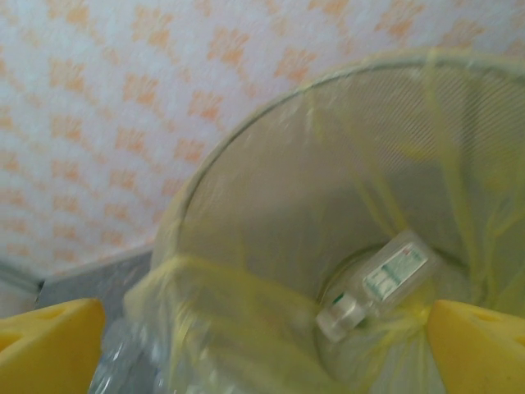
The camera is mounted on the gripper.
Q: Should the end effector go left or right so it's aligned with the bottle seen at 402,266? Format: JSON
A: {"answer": "right"}
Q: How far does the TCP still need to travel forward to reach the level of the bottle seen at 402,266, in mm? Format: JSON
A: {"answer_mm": 225}
